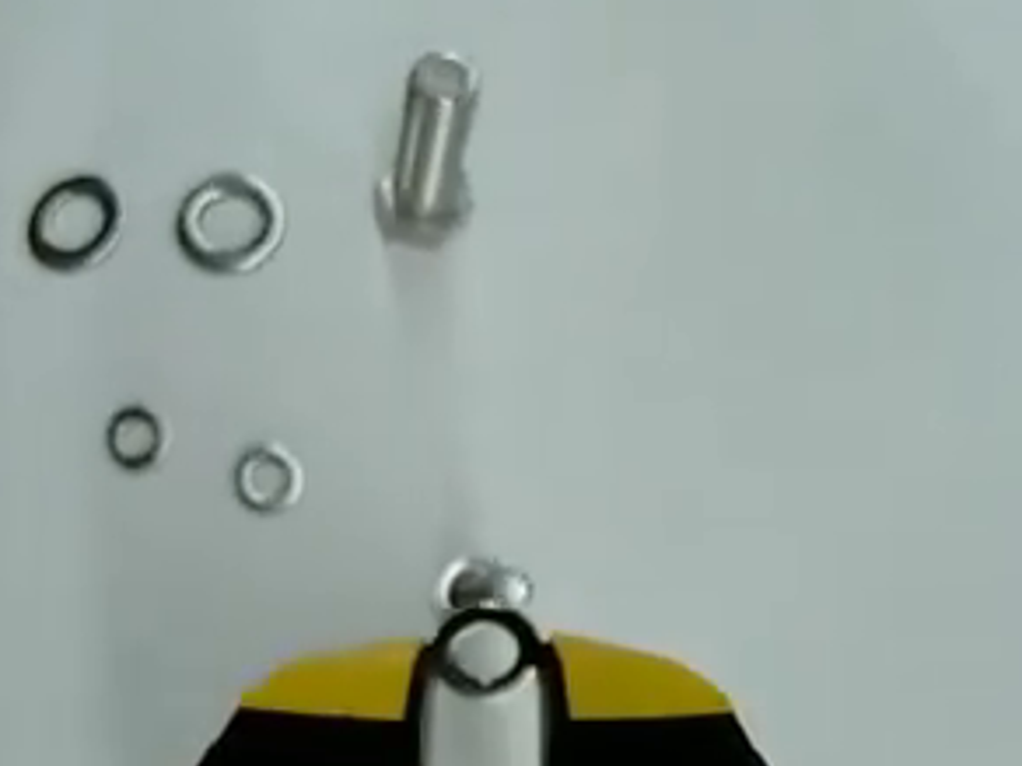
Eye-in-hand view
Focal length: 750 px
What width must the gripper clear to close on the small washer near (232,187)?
about 3.4 cm
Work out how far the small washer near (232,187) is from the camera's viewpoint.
about 23.5 cm
